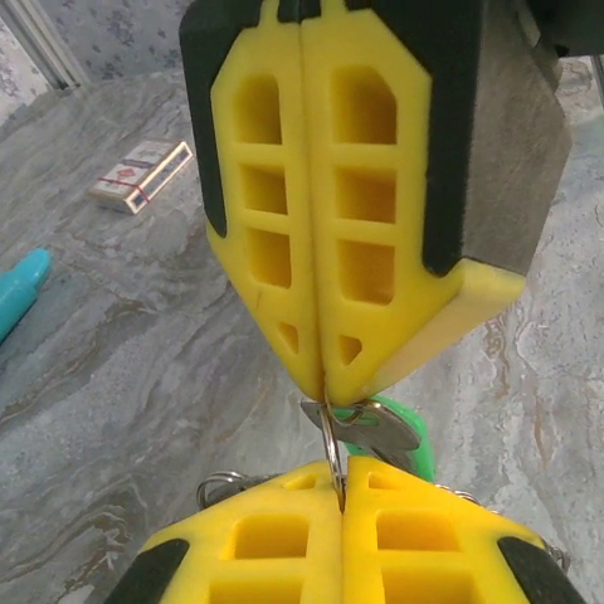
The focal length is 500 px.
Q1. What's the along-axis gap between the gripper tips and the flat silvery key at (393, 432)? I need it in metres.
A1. approximately 0.009m

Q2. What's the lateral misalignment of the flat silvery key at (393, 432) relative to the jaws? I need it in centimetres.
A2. right by 1.1cm

